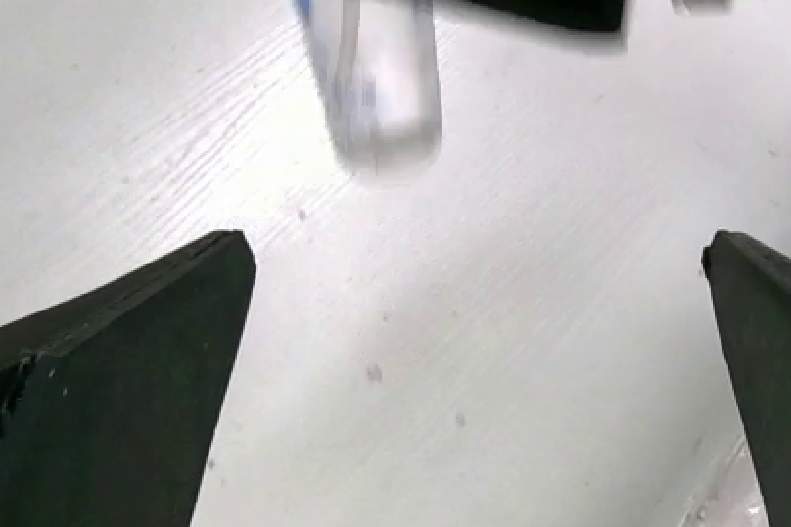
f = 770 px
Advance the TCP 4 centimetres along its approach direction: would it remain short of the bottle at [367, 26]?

Yes.

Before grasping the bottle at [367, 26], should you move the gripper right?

No.

